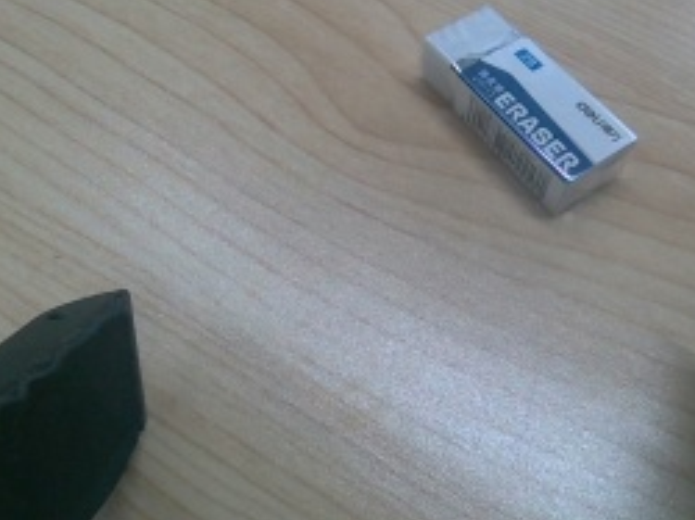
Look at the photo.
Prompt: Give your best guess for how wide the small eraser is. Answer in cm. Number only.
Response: 2

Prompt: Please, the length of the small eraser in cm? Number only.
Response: 4

